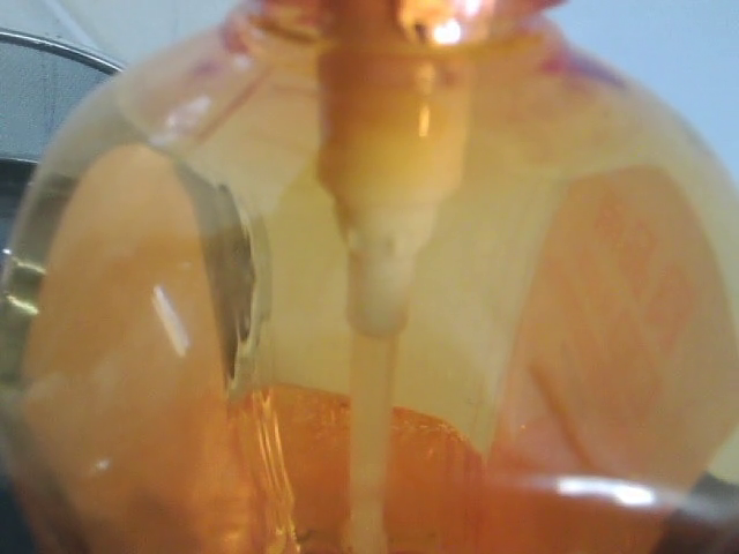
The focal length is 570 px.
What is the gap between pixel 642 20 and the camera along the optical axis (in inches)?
14.36

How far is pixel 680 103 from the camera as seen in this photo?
0.37 meters

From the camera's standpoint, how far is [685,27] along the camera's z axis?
0.35 m

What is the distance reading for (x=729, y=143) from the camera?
35.5cm
